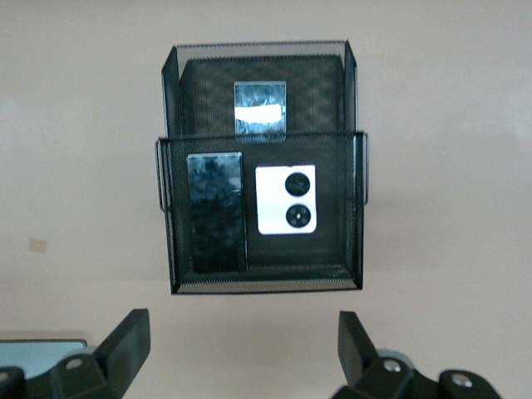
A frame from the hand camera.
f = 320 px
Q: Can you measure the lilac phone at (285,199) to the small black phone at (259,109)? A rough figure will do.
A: Approximately 14 cm.
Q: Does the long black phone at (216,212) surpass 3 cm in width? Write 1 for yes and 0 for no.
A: 1
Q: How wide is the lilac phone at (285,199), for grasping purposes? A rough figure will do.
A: Approximately 8 cm.
